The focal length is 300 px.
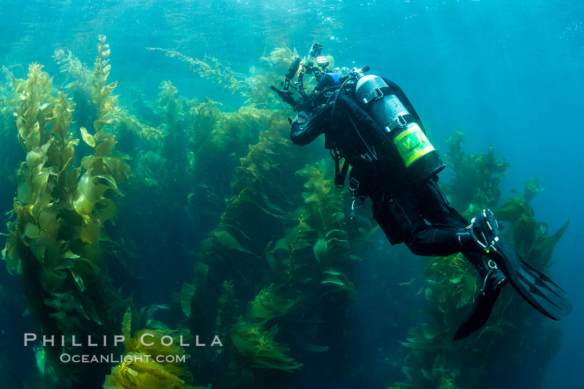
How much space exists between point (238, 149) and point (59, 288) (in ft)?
12.0

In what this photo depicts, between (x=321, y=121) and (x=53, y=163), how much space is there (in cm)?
303

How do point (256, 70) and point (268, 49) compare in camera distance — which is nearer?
point (256, 70)

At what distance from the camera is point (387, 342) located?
21.2 ft

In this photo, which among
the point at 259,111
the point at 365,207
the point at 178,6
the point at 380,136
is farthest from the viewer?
the point at 178,6

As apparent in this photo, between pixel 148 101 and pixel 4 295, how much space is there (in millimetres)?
7913

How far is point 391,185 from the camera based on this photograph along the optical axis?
290 centimetres

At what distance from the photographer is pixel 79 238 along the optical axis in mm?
3295

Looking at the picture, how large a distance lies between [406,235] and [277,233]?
2847mm

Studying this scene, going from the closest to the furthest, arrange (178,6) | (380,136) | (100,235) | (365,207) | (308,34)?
(380,136)
(100,235)
(365,207)
(178,6)
(308,34)

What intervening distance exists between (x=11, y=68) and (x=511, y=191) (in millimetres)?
35378

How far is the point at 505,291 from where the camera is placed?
16.0 feet

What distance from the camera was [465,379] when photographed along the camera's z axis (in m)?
4.91

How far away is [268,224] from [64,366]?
311 cm

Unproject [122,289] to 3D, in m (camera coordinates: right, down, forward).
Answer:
(-2.69, 1.52, 4.80)

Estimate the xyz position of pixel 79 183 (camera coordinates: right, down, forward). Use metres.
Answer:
(-2.32, -0.12, 3.30)

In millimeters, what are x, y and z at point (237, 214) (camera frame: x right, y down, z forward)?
(-870, 313, 4797)

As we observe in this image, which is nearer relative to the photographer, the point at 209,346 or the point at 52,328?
the point at 52,328

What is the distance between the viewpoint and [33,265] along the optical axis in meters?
3.17

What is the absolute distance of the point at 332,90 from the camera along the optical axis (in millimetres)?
3453

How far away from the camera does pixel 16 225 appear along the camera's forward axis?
3.19 meters

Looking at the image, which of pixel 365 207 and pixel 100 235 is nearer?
pixel 100 235

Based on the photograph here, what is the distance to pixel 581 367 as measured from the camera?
21484 millimetres
